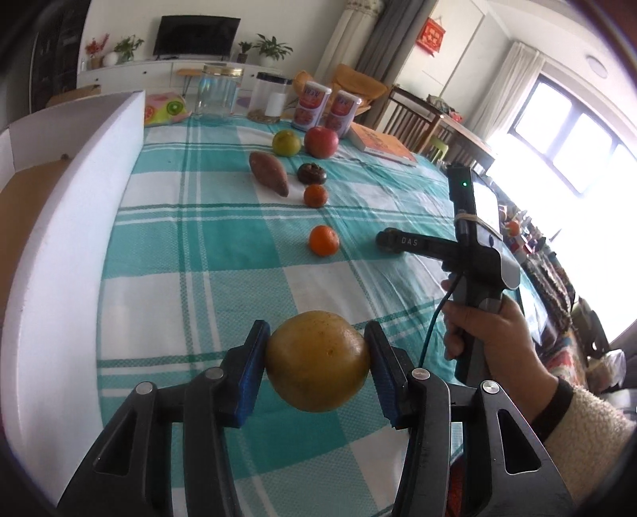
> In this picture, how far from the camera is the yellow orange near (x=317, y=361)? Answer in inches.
about 3.6 inches
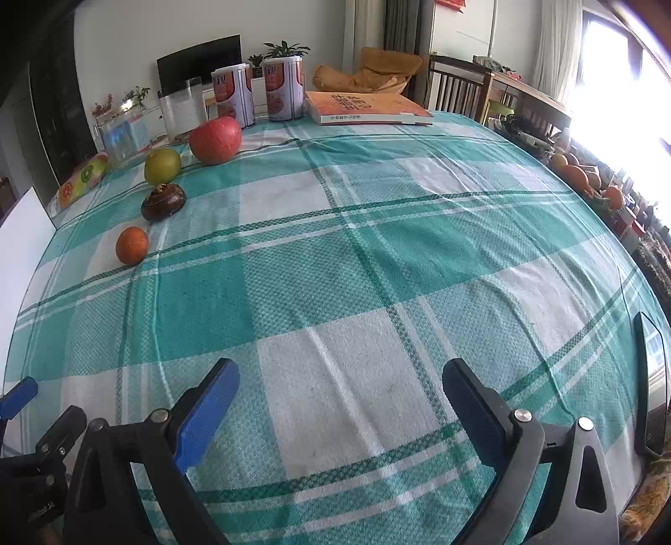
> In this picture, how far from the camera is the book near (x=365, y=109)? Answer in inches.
about 13.6 inches
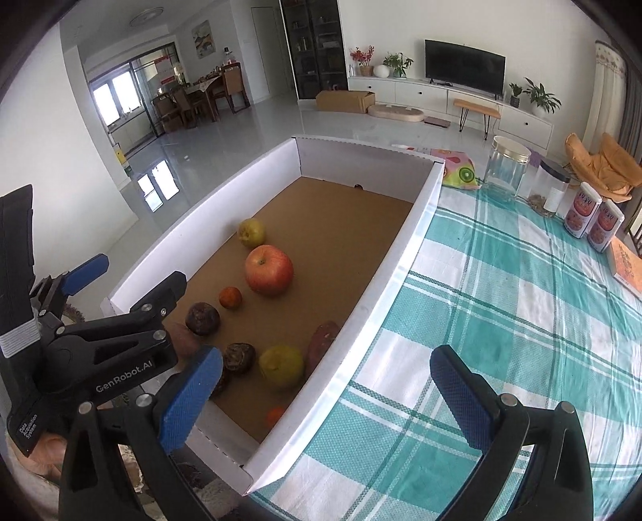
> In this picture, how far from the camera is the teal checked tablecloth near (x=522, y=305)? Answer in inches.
about 10.9 inches
